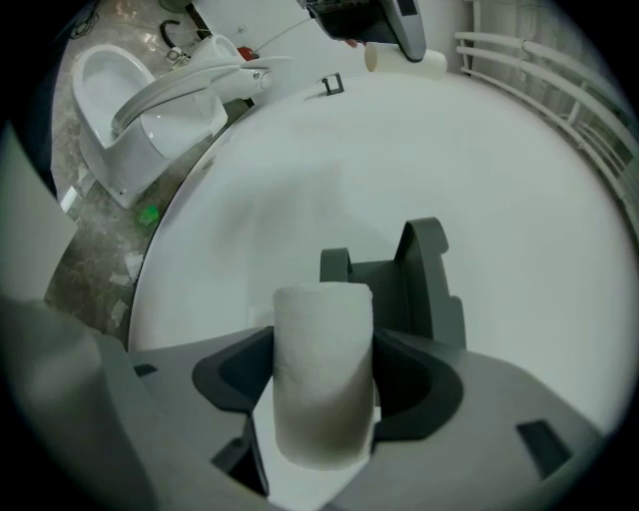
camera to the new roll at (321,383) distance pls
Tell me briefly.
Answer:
About 0.063 m.
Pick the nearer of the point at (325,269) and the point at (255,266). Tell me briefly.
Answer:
The nearer one is the point at (325,269).
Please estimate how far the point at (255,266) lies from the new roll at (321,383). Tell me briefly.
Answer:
Just about 0.215 m.
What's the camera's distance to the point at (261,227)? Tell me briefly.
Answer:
0.268 m from the camera.
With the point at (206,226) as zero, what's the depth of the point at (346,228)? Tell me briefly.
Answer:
I'd say -0.102 m.
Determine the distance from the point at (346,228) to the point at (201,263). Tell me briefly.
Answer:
Roughly 0.317 m.
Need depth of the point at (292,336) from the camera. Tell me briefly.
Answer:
I'd estimate 0.073 m.
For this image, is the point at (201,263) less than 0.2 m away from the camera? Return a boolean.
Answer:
false
